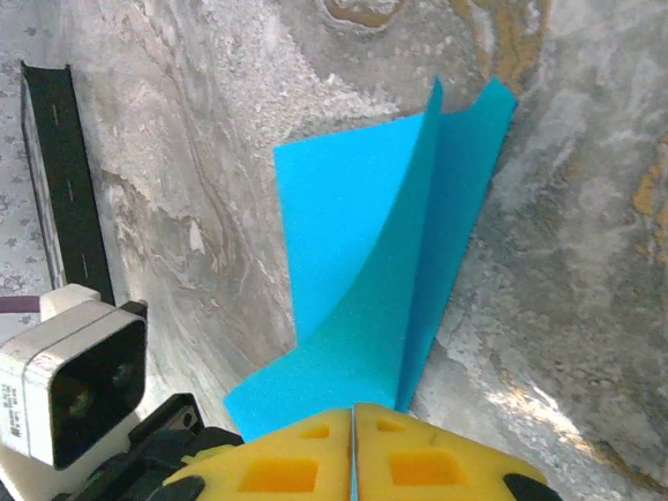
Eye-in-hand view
* **distance from camera to pixel (156, 470) (centimetres):** 17.4
* **distance between pixel (47, 418) and pixel (579, 211) (centimetres):** 15.3
* **Distance (pixel (156, 470), pixel (573, 117)) (centimetres):** 18.2
* **pixel (573, 117) camera depth (centimetres):** 7.9
* **pixel (618, 336) camera distance (centimetres):** 7.8
* **pixel (539, 15) camera range (centimetres):** 8.2
* **pixel (47, 418) depth value (centimetres):** 13.6
